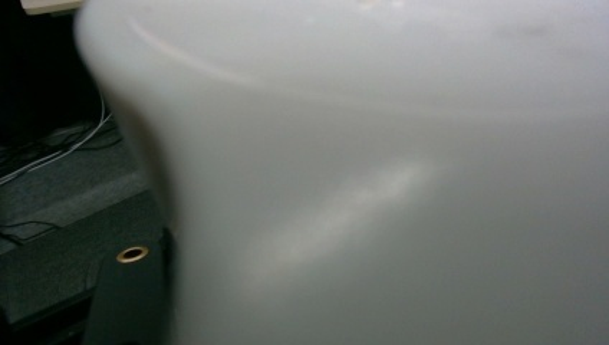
point (x=105, y=140) depth from viewpoint (feet) ... 5.7
true distance point (x=91, y=101) to point (x=0, y=124) (feet) ... 1.3
front-most of point (x=0, y=124), point (x=9, y=227) ... point (x=9, y=227)
distance from camera to point (x=52, y=201) (feet) ... 4.7
point (x=105, y=140) → point (x=29, y=173) length (feet) ... 1.2
lens-to-point (x=29, y=173) distance (feet) ... 5.1
